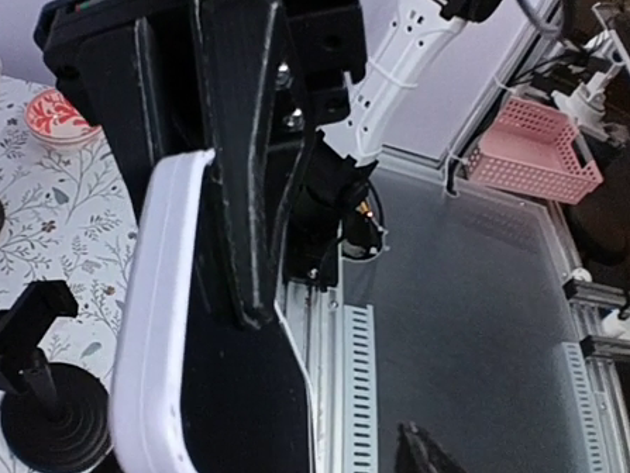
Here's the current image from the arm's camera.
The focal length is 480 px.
- Is pixel (503, 306) less than 45 inches away from where the picture was taken? True or false?
- true
- Tell me: pixel (612, 442) or pixel (241, 93), which is nearer the camera?
- pixel (241, 93)
- How far into the scene is pixel (148, 225), counting from the camera? I need it in inches.
- 3 inches
